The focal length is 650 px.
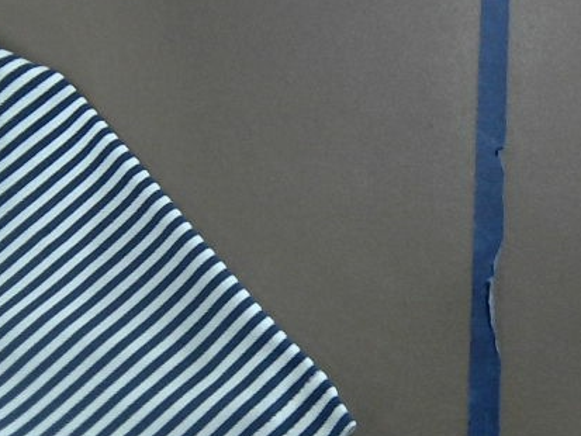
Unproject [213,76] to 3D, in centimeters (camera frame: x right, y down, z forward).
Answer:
(-2.8, -5.2, 23.6)

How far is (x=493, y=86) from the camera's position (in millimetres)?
221

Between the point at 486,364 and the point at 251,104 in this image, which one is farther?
the point at 251,104

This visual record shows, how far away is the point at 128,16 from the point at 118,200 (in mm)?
71

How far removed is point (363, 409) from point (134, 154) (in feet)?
0.390

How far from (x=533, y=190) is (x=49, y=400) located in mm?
176

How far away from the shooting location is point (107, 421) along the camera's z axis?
0.220 metres

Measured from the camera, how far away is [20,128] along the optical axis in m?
0.233

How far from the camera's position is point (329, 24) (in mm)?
233

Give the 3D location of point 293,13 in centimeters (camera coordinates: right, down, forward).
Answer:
(0.1, -7.5, 23.5)

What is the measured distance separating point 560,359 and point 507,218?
0.047 metres

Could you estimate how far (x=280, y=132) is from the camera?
0.752 ft

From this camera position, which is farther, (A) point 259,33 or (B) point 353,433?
(A) point 259,33

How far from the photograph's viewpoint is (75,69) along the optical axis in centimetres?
24.4

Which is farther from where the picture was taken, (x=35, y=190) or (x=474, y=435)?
(x=35, y=190)

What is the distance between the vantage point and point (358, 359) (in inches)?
8.42

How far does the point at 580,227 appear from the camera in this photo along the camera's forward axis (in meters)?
0.210

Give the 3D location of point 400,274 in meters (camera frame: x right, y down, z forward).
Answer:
(0.036, 0.019, 0.216)

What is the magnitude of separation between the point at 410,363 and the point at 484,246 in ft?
0.149

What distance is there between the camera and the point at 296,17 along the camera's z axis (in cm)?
23.5

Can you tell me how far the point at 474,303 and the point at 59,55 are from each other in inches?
6.90
